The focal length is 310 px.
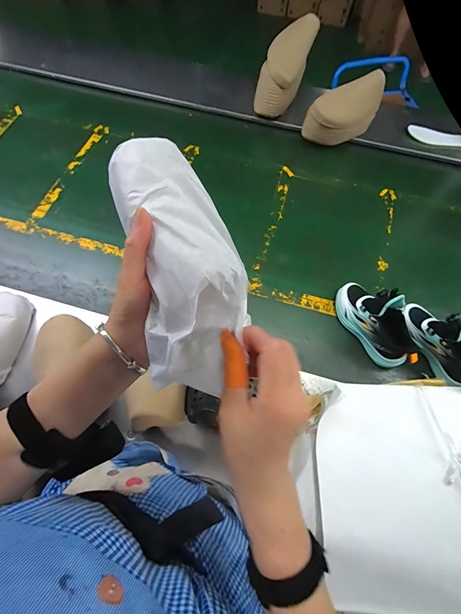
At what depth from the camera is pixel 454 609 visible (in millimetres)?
435

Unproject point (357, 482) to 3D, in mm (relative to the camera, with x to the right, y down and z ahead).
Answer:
(228, 315, 549)

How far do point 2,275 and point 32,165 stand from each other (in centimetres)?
37.6

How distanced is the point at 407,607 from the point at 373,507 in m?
0.12

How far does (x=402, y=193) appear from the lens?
2.884 feet

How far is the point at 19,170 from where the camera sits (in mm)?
894

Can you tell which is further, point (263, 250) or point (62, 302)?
point (263, 250)

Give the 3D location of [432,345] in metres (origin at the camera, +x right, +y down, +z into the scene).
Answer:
(0.410, 0.079, 0.622)

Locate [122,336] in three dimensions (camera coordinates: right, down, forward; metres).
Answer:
(-0.094, 0.026, 0.266)

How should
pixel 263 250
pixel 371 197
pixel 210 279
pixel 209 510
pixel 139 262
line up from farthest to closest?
pixel 371 197 → pixel 263 250 → pixel 209 510 → pixel 139 262 → pixel 210 279

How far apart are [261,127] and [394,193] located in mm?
446

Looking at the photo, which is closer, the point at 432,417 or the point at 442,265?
the point at 432,417

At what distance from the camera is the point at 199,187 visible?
305 mm

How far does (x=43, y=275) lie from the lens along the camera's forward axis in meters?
0.73

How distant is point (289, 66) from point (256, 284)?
2.088 feet

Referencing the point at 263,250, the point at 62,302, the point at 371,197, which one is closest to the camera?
the point at 62,302

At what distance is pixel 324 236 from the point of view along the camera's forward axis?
0.81 meters

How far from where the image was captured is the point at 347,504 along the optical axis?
0.54m

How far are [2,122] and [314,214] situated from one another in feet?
3.27

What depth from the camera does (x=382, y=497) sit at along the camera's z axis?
1.699 feet

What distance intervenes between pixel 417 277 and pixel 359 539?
0.59m

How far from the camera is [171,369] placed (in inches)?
9.95
